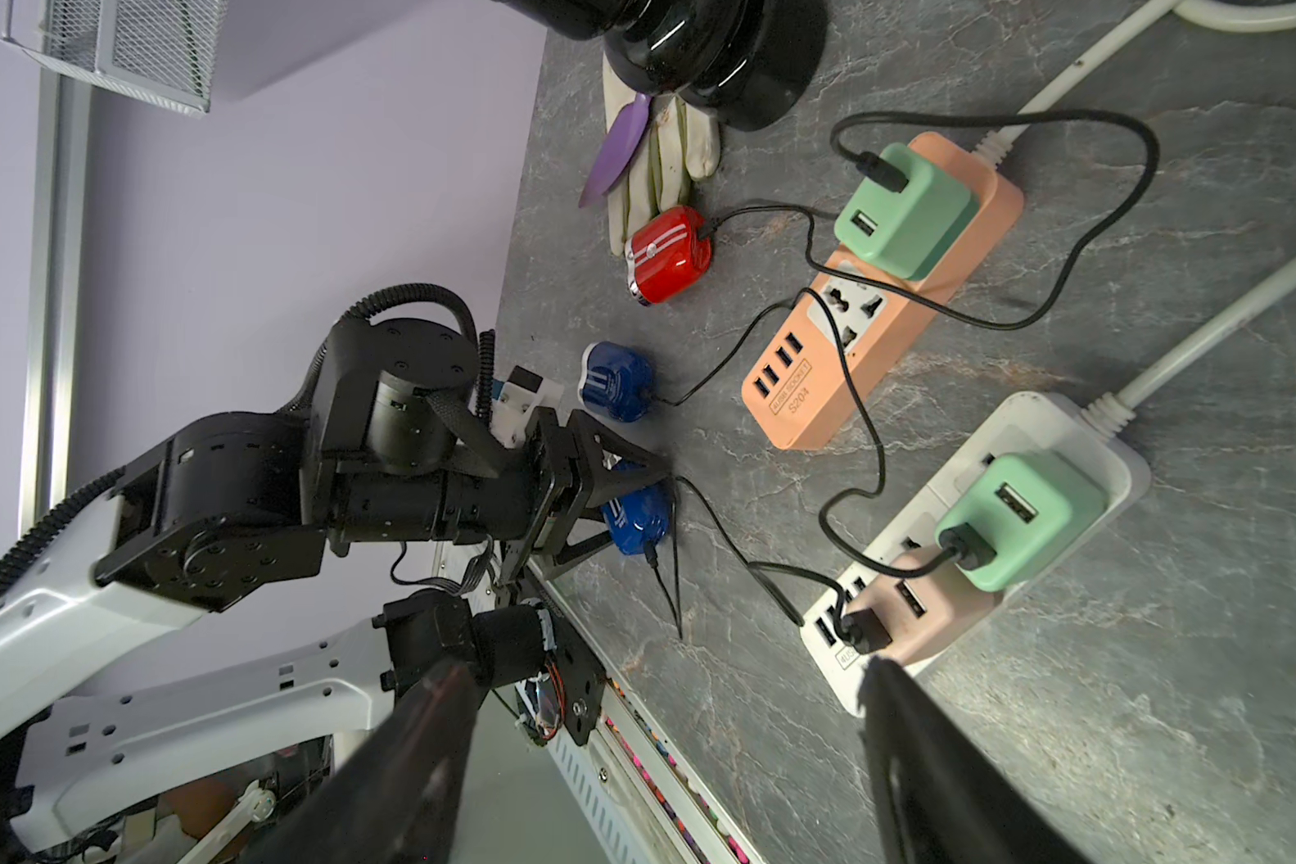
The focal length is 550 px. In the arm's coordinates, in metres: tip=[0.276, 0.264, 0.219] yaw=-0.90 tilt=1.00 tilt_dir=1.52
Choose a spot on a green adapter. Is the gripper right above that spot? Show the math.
Green adapter: at (899, 229)
Where the gripper would land: (972, 585)
Offset right in the image ≈ -0.019 m
Offset up in the image ≈ 0.119 m
Image right, in the arm's axes = (cos(yaw), sin(yaw)) = (cos(-0.90), sin(-0.90)) = (0.622, -0.783)
Image up, in the arm's axes = (-sin(yaw), cos(yaw)) = (0.783, 0.622)
Move = offset right × image right + offset up × image up = -0.019 × (0.622, -0.783) + 0.119 × (0.783, 0.622) = (0.081, 0.089) m
Goal = tip + move = (0.276, 0.264) + (0.081, 0.089) = (0.357, 0.353) m
Distance to move = √(0.081² + 0.089²) = 0.120 m
Lined up (within 0.02 m)? 0.120 ≥ 0.02, so no
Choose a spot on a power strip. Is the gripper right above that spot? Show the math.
Power strip: at (1036, 421)
Where the gripper would land: (972, 585)
Offset right in the image ≈ 0.009 m
Offset up in the image ≈ 0.052 m
Image right, in the arm's axes = (cos(yaw), sin(yaw)) = (cos(-0.90), sin(-0.90)) = (0.622, -0.783)
Image up, in the arm's axes = (-sin(yaw), cos(yaw)) = (0.783, 0.622)
Move = offset right × image right + offset up × image up = 0.009 × (0.622, -0.783) + 0.052 × (0.783, 0.622) = (0.046, 0.025) m
Goal = tip + move = (0.276, 0.264) + (0.046, 0.025) = (0.322, 0.289) m
Distance to move = √(0.046² + 0.025²) = 0.052 m
Lined up (within 0.02 m)? 0.052 ≥ 0.02, so no
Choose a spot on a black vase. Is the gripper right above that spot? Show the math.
Black vase: at (702, 11)
Where the gripper would land: (972, 585)
Offset right in the image ≈ -0.107 m
Offset up in the image ≈ 0.250 m
Image right, in the arm's axes = (cos(yaw), sin(yaw)) = (cos(-0.90), sin(-0.90)) = (0.622, -0.783)
Image up, in the arm's axes = (-sin(yaw), cos(yaw)) = (0.783, 0.622)
Move = offset right × image right + offset up × image up = -0.107 × (0.622, -0.783) + 0.250 × (0.783, 0.622) = (0.129, 0.239) m
Goal = tip + move = (0.276, 0.264) + (0.129, 0.239) = (0.405, 0.503) m
Distance to move = √(0.129² + 0.239²) = 0.272 m
Lined up (within 0.02 m)? 0.272 ≥ 0.02, so no
